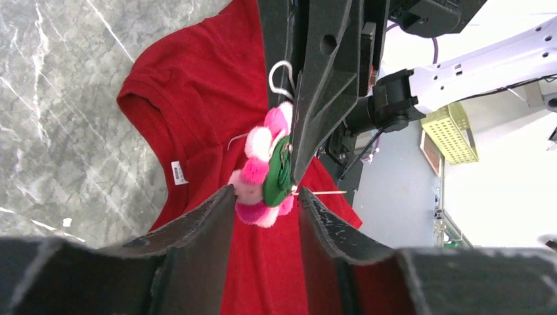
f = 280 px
Drag the cloth near (192,98) horizontally toward the nearest side edge of the frame. Which of its sides is at the back, right or left?
Answer:
right
Is the cloth near (192,98) neither left of the centre nor in the exact middle of the photo?
Answer:
no
